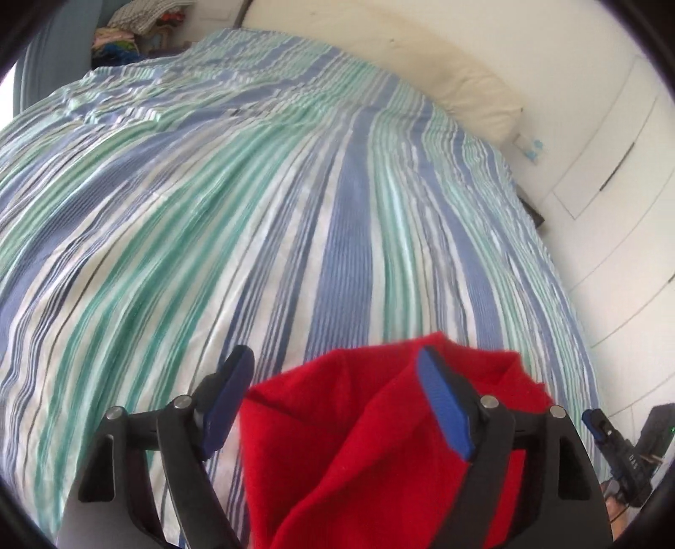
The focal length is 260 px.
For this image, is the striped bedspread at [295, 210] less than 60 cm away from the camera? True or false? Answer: true
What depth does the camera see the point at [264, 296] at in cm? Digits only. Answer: 20.4
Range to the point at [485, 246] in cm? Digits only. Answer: 42.5
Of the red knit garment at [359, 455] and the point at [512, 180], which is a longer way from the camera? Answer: point at [512, 180]
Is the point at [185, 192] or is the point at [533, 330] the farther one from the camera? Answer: point at [533, 330]
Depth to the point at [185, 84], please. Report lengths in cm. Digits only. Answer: 47.1
